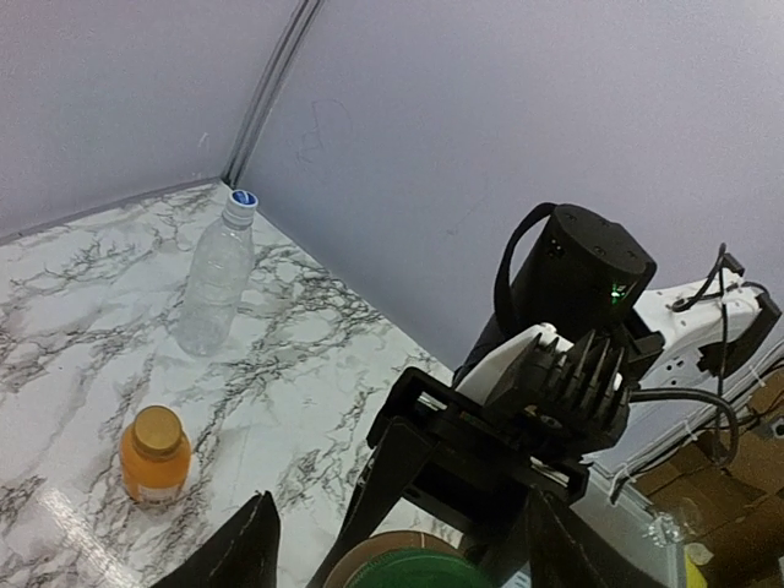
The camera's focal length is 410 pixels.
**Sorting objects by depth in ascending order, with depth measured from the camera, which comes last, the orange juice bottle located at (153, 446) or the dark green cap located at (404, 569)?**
the orange juice bottle

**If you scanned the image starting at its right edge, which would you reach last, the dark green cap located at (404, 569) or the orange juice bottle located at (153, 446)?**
the orange juice bottle

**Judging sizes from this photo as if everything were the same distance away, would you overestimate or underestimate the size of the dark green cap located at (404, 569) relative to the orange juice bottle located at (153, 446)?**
overestimate

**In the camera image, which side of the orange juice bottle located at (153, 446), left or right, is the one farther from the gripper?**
left

